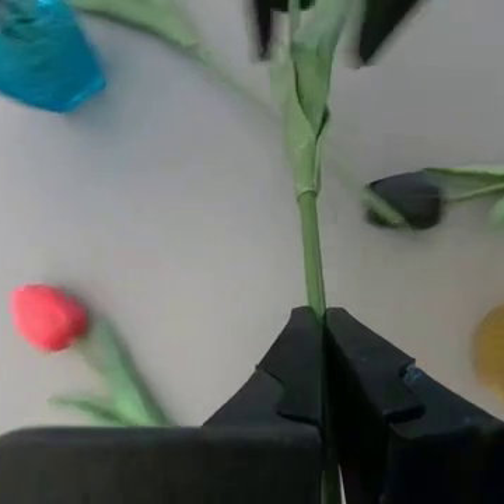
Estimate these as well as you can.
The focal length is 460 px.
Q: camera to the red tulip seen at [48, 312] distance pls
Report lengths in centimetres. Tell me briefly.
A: Somewhere near 26.8 cm.
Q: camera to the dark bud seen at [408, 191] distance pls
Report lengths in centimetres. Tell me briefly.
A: Somewhere near 26.1 cm.
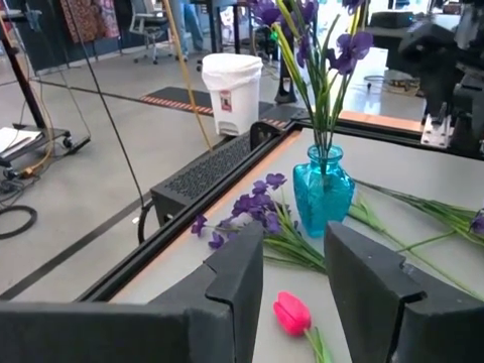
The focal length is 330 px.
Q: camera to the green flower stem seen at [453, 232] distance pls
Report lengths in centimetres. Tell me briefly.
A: Somewhere near 46.2 cm.
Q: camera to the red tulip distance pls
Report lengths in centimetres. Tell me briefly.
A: Somewhere near 33.7 cm.
